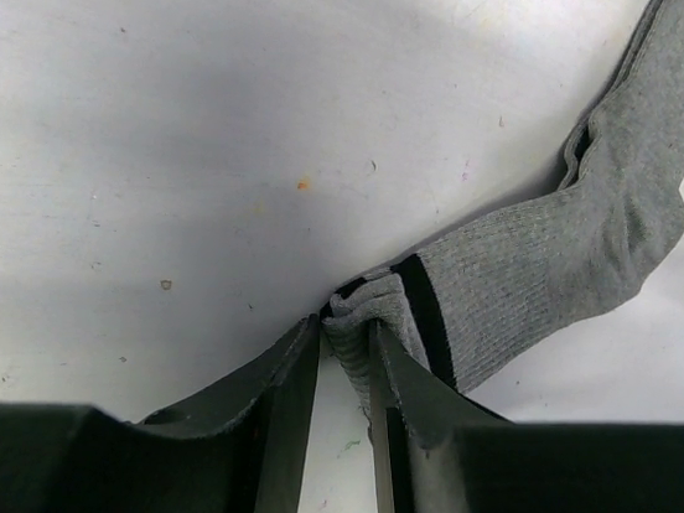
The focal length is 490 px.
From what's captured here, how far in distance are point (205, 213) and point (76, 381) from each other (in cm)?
5.3

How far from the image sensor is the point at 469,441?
0.035 metres

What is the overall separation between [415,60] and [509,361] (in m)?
0.129

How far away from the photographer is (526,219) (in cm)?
17.3

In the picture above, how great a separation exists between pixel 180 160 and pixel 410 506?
89mm

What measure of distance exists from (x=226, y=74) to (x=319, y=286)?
65 millimetres

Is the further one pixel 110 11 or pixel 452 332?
pixel 452 332

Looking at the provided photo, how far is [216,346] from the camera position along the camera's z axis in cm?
13.7

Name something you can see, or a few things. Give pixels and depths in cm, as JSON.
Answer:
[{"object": "grey sock", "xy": [545, 269], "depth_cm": 18.8}]

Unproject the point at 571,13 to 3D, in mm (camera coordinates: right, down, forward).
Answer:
(73, -77, 153)

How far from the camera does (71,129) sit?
0.327ft

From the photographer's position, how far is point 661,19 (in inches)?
6.77

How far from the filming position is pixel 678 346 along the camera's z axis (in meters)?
0.319

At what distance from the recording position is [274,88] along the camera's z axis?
0.383 feet

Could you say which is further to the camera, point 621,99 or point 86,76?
point 621,99

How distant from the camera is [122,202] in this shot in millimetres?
110

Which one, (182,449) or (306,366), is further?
(306,366)

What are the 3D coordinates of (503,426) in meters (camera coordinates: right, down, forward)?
(0.011, 0.012, 0.033)
